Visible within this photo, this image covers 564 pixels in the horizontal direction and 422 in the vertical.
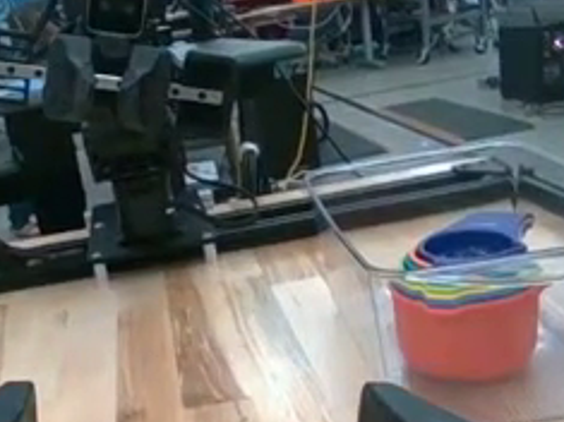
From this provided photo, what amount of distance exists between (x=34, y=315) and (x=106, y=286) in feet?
0.248

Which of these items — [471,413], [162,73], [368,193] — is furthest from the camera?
[368,193]

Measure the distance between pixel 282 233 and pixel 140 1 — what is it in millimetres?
288

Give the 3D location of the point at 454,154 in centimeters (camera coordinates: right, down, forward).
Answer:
(16.9, -5.4, 85.1)

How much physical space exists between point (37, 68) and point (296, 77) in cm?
20.2

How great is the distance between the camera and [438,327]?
1.488 feet

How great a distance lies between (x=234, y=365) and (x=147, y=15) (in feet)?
0.869

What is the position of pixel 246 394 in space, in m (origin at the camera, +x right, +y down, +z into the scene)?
(-0.024, 0.117, 0.492)

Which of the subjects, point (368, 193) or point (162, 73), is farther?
point (368, 193)

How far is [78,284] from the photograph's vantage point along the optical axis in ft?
2.394

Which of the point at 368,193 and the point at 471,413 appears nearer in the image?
the point at 471,413

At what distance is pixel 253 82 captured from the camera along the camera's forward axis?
23.78 inches

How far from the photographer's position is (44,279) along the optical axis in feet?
2.443

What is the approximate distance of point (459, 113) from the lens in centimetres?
456.4

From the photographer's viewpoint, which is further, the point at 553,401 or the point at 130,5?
the point at 130,5

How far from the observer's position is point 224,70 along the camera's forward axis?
0.585 meters

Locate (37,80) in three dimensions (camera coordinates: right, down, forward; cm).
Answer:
(-18.0, -9.6, 56.0)

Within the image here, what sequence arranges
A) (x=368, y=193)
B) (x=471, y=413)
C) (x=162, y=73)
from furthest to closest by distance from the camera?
(x=368, y=193), (x=162, y=73), (x=471, y=413)

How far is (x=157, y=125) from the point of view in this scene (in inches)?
22.21

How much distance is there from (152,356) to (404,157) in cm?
39.4

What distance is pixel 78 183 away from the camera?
1105 mm

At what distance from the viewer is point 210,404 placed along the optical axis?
0.486 meters

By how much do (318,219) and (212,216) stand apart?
0.104 meters
